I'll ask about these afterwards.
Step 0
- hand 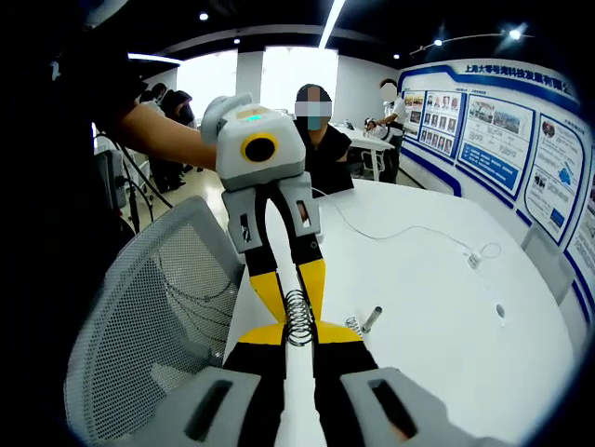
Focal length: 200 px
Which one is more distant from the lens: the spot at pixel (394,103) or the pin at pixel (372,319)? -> the spot at pixel (394,103)
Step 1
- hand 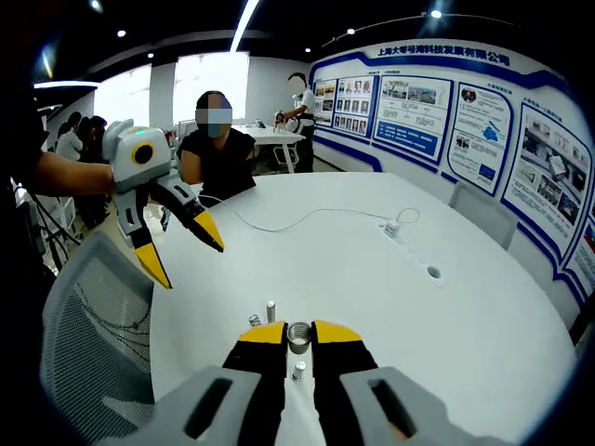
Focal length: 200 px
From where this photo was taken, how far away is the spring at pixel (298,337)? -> approximately 110 millimetres
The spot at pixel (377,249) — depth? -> approximately 456 millimetres
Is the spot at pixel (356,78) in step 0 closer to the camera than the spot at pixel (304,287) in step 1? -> no
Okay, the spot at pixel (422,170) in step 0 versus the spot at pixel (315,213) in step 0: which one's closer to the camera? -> the spot at pixel (315,213) in step 0
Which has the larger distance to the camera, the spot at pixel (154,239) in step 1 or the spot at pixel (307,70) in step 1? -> the spot at pixel (307,70) in step 1
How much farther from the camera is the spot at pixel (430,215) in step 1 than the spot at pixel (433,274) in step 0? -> 288 millimetres
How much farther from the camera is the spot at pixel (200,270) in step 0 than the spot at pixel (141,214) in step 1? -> 131 millimetres
